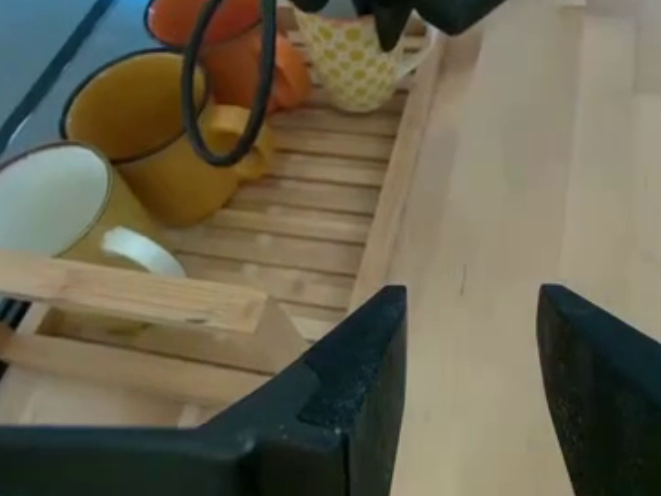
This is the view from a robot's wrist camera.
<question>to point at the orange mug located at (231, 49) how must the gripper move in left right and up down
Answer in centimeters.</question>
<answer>15.7 cm to the left / 1.2 cm up</answer>
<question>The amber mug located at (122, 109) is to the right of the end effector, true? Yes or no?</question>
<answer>no</answer>
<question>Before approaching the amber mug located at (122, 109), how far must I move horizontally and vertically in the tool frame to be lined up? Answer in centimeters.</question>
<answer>24.4 cm to the left / 3.2 cm down</answer>
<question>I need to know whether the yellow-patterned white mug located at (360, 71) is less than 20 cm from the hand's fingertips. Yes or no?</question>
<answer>no</answer>
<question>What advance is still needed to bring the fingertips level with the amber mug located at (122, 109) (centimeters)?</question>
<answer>36.5 cm</answer>
